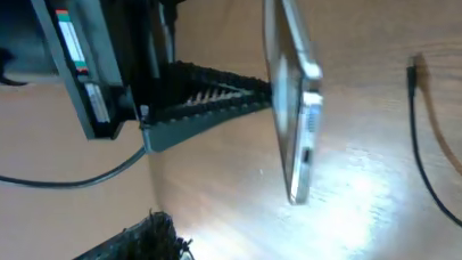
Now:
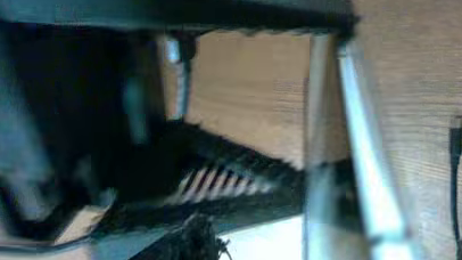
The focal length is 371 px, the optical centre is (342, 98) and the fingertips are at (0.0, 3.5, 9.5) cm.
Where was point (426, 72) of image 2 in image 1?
[383, 23]
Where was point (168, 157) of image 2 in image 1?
[178, 84]
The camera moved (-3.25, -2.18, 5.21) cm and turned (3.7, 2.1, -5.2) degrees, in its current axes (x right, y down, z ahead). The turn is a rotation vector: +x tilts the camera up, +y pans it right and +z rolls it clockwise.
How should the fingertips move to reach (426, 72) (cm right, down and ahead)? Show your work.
Match in image 1: (383, 23)
Lens distortion: small
Corrected for the turn = (383, 23) rotated by (-3.7, -2.1, 5.2) degrees = (374, 51)
Disparity in x = 374 − 426 = -52 px
Pixels from centre = 374 − 342 = 32 px
Depth = (focal length × move right − pixels from centre × move ahead) / disparity = (371 × (-3.25) − 32 × 5.21) / (-52) = (-1205.75 − 166.72) / (-52) = -1372.47 / (-52) = 26.4 cm
Right of the camera = (x − centre x) × depth / focal length = (426 − 342) × 26.4 / 371 = 6.0 cm
Down from the camera = (y − centre y) × depth / focal length = (72 − 98) × 26.4 / 371 = -1.9 cm
Offset = (right, down, depth) − fingertips = (6.0, -1.9, 26.4) − (0.0, 3.5, 9.5) = (6.0, -5.4, 16.9) cm
Would closing now pinch that exact spot? no
